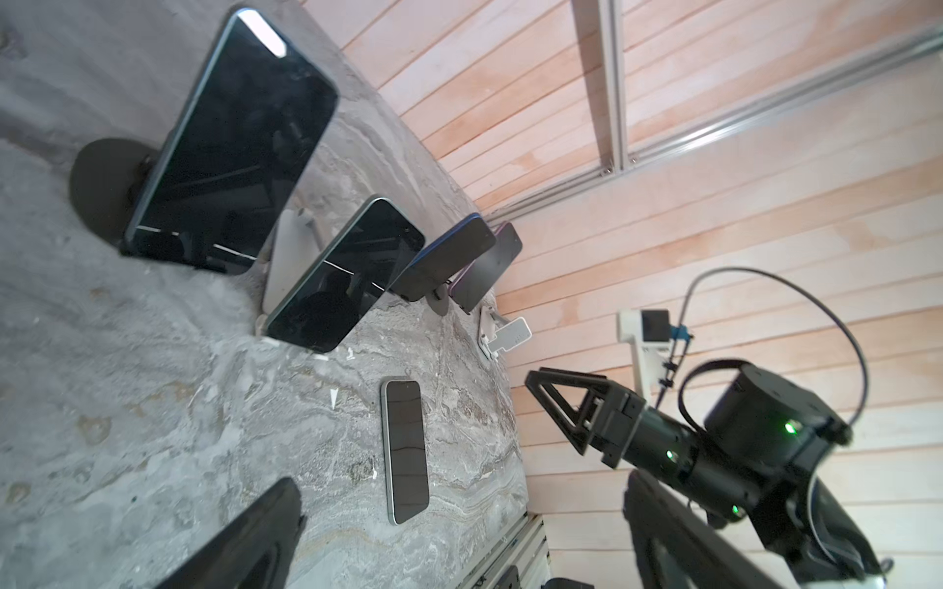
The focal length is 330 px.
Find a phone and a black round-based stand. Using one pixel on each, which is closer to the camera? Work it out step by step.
Phone: pixel (243, 138), depth ≈ 19.8 cm
Black round-based stand: pixel (113, 164), depth ≈ 21.9 cm
Depths: 19.8 < 21.9
Closer to the camera: phone
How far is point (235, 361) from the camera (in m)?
0.258
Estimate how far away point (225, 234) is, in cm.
22.1
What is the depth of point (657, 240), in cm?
78.6
